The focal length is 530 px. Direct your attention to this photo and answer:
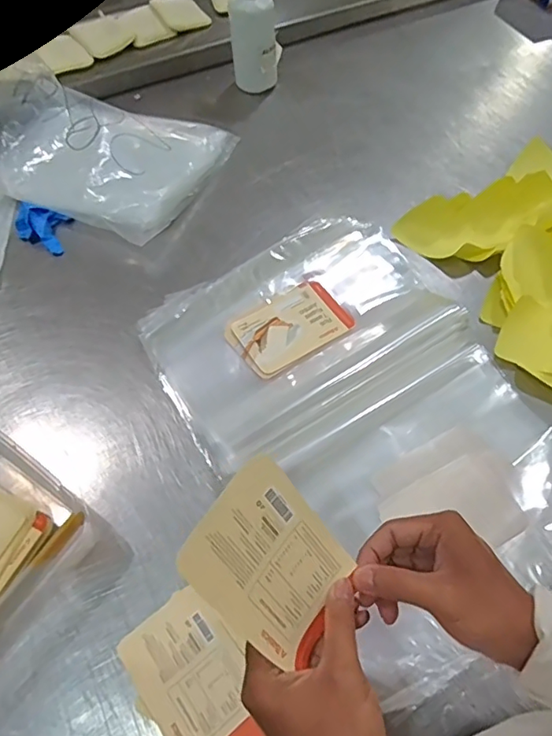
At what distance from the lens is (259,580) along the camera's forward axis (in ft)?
1.065

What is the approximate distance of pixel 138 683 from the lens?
466mm

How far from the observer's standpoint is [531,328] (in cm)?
61.9

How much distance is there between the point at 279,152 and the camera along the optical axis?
80.4 centimetres

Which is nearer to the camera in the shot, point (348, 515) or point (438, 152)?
point (348, 515)

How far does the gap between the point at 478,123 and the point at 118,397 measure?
27.75 inches

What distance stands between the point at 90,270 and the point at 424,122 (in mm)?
566

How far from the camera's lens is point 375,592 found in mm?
353

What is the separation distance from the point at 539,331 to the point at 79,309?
0.569 metres

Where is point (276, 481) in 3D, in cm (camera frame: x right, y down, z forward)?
(0.1, 7.0, 33.2)

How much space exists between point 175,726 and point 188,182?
0.637 metres

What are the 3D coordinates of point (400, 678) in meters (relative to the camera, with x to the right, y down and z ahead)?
(0.107, 0.265, 0.455)

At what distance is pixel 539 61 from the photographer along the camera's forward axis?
2.982 ft

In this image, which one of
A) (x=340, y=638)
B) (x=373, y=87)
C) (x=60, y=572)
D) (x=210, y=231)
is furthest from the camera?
(x=373, y=87)

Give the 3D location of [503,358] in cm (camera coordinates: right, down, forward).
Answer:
(26.9, -1.1, 61.3)

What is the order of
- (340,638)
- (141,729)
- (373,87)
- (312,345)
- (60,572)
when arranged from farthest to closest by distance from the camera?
(373,87)
(312,345)
(60,572)
(141,729)
(340,638)

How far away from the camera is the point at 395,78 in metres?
0.883

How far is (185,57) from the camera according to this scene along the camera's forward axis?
36.51 inches

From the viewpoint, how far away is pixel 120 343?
2.133 ft

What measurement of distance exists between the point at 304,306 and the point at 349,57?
1.830 feet

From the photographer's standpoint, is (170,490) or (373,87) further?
(373,87)

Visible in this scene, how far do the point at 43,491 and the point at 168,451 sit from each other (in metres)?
0.129

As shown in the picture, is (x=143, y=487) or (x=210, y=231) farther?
(x=210, y=231)
